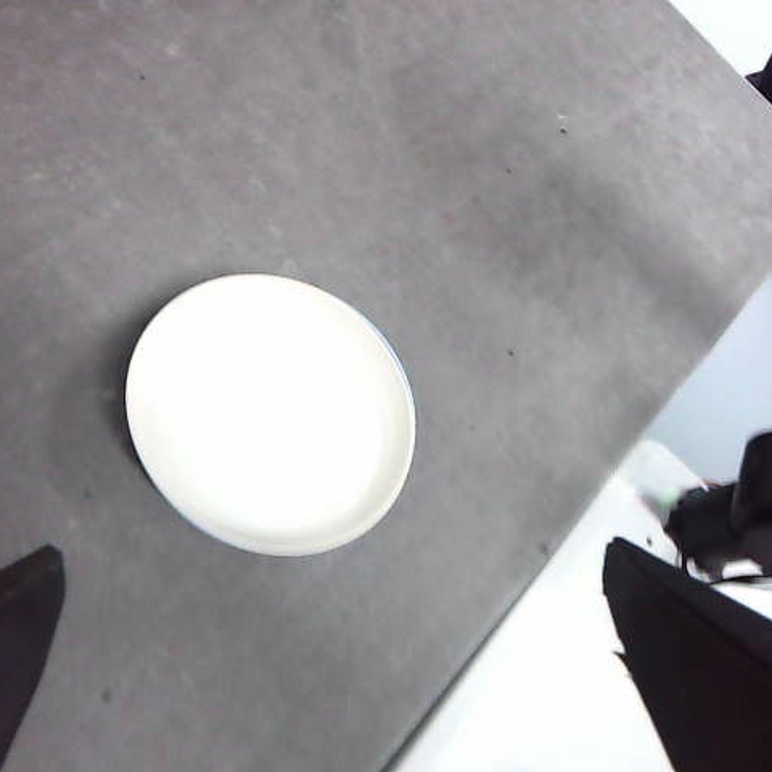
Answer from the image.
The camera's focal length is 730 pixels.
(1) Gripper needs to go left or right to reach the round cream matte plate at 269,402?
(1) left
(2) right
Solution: 1
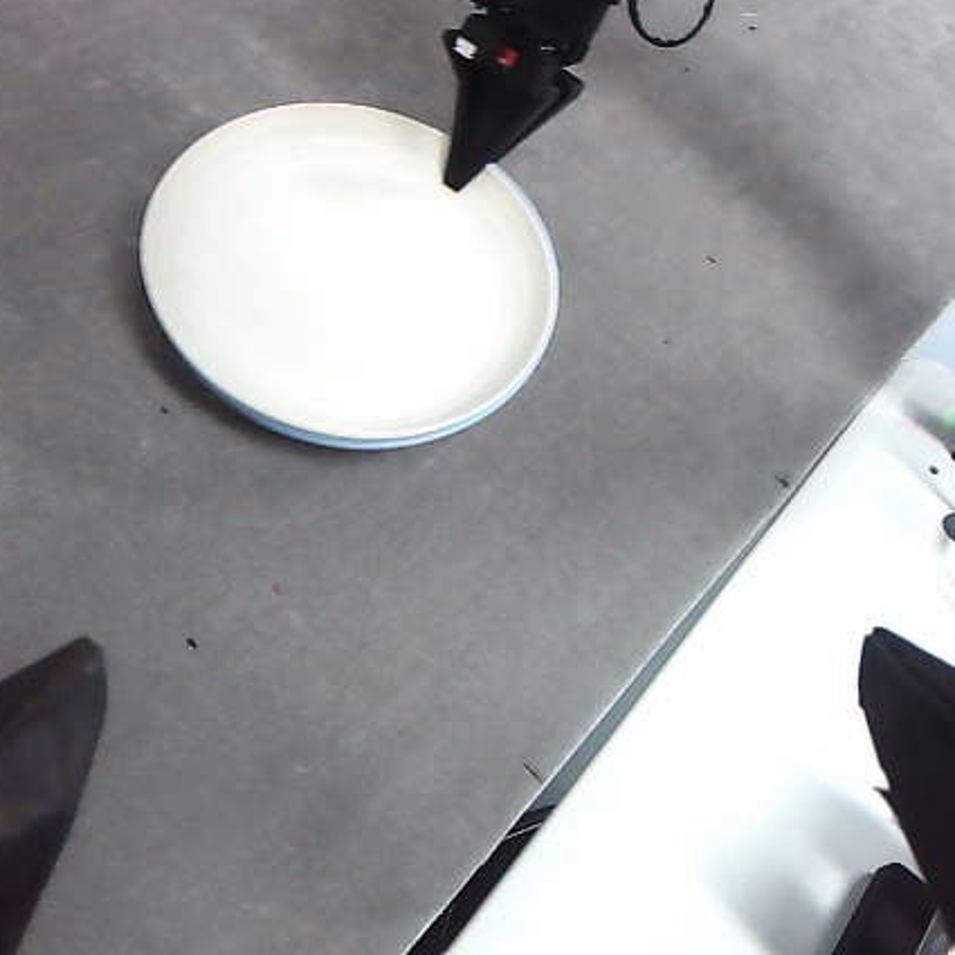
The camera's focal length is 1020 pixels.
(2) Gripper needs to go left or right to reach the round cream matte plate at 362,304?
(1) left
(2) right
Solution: 1
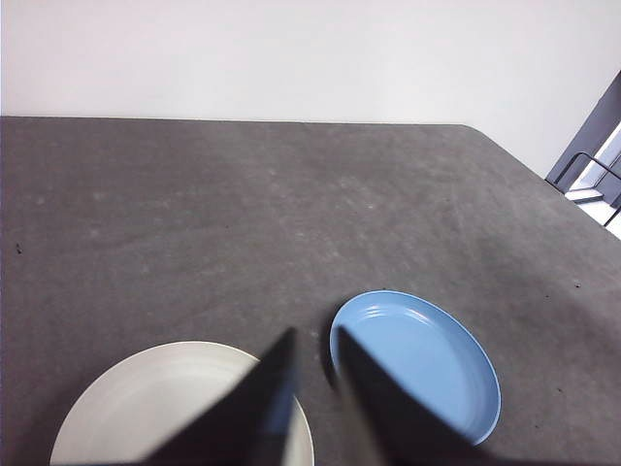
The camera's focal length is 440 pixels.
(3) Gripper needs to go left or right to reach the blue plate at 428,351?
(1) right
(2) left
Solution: 1
